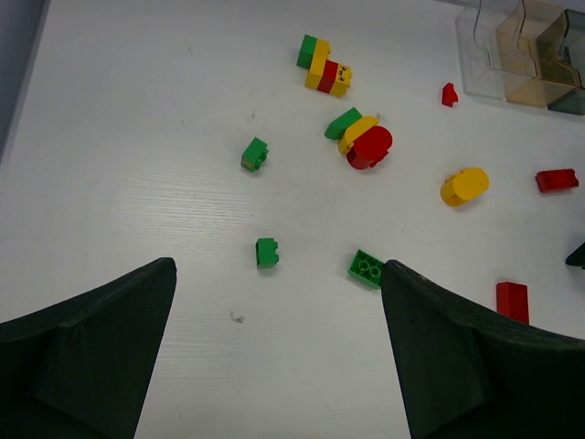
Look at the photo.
Which one, the small green lego at pixel 366,267 or the yellow lego at pixel 466,185, is not the leftmost of the two?
the yellow lego
Pushing the small green lego at pixel 366,267 over toward the yellow lego at pixel 466,185: right or left, camera view?
right
